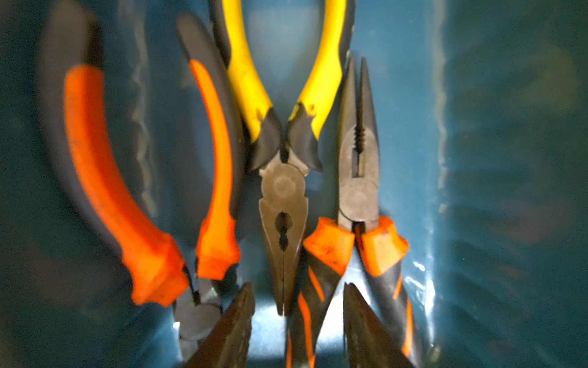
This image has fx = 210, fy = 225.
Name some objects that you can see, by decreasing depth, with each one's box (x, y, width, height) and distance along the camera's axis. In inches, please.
1. orange black pliers: [286, 58, 135, 310]; 3.5 in
2. yellow black pliers: [209, 0, 146, 315]; 3.4 in
3. orange black pliers: [38, 0, 207, 306]; 2.1 in

